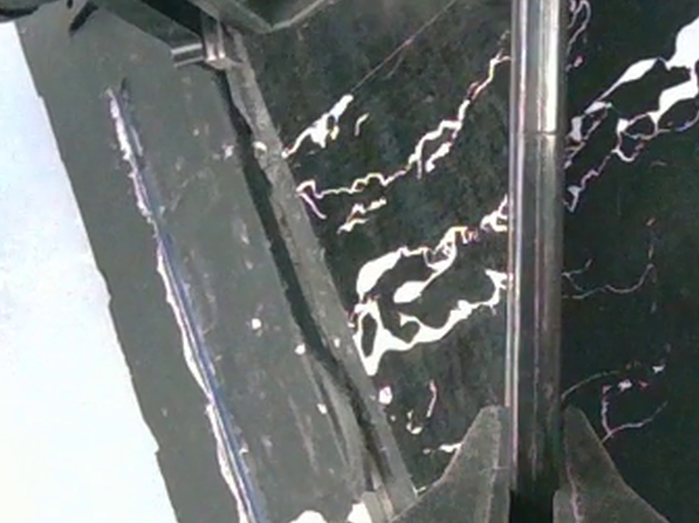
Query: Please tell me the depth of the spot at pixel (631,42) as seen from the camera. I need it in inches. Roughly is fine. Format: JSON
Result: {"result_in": 11}
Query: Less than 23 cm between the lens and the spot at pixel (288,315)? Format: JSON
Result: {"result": false}
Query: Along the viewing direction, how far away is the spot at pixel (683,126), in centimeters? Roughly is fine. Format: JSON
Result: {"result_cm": 26}
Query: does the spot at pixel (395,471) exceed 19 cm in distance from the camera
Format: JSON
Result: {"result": true}
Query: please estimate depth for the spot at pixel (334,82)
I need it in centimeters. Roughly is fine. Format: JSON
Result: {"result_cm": 37}
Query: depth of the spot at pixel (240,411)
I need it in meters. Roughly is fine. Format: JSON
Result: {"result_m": 0.42}
